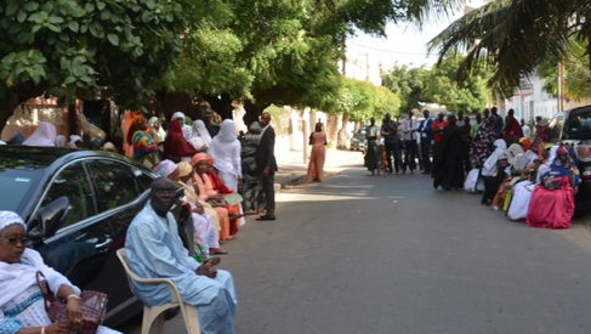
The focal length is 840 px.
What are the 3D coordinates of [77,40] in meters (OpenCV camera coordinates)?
(-2.39, -1.38, 9.38)

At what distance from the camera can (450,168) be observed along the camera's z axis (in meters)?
20.3

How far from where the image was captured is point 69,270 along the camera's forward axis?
591 cm

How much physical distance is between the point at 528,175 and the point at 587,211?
1326 mm

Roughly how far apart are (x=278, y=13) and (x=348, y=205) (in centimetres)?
462

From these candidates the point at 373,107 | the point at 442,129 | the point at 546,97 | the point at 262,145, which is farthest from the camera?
the point at 546,97

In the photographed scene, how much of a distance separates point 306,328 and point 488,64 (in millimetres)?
17674

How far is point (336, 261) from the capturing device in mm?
10258

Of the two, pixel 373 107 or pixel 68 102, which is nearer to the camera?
pixel 68 102

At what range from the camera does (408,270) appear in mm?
9525

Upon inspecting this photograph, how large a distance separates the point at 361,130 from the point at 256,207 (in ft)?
125

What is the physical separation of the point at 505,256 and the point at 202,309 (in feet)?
17.9

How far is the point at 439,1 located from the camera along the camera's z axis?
64.1 ft

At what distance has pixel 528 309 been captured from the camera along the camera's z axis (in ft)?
24.6

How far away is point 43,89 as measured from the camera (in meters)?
9.87

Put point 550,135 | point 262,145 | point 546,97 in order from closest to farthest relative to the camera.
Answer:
point 262,145 → point 550,135 → point 546,97

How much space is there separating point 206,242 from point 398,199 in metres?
8.72

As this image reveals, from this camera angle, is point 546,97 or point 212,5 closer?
point 212,5

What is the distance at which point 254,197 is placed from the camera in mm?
15574

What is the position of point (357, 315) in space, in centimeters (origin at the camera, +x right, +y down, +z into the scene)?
(55, 131, 740)

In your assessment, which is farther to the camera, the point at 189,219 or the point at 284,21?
the point at 284,21

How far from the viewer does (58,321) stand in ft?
15.7

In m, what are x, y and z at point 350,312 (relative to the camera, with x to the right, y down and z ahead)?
(0.49, 1.31, 7.51)
